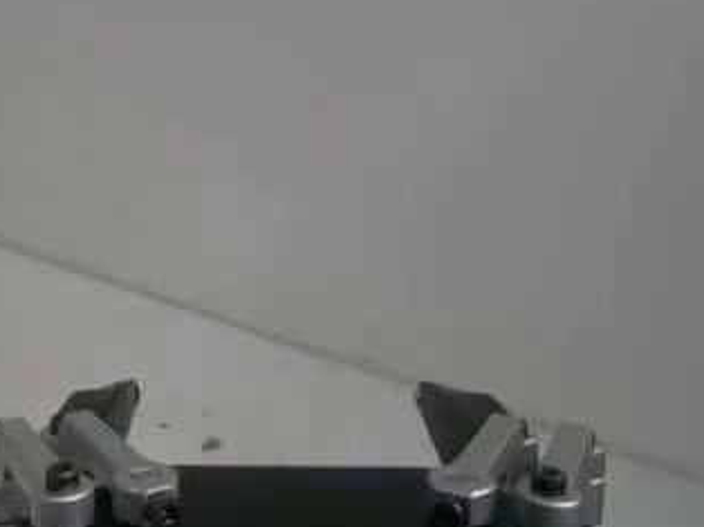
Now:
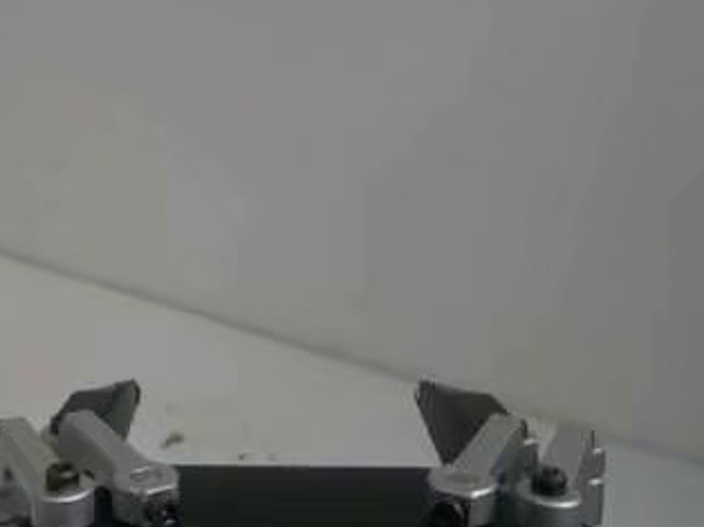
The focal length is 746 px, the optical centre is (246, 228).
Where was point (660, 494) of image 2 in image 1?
[703, 520]
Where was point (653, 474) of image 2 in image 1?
[695, 499]
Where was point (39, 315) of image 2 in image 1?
[73, 315]
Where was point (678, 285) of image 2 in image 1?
out of view
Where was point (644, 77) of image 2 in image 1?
[693, 94]
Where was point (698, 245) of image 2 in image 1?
out of view
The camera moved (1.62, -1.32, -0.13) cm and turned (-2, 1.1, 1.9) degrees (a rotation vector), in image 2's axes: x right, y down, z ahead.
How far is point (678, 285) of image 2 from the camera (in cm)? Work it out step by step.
Match in image 1: out of view, so can't triangulate
Depth by eye ≈ 45.7 cm
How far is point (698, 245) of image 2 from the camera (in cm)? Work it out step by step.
Match in image 1: out of view, so can't triangulate
Depth by eye ≈ 44.7 cm
